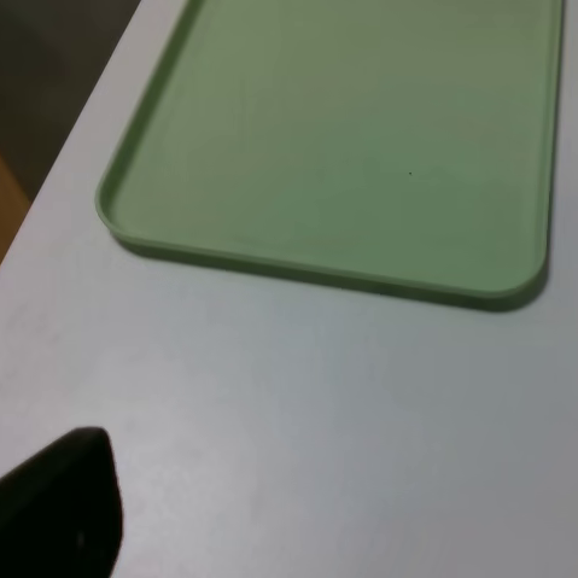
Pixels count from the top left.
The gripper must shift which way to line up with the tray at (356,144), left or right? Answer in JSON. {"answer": "left"}
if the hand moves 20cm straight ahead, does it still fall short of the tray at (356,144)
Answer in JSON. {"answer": true}
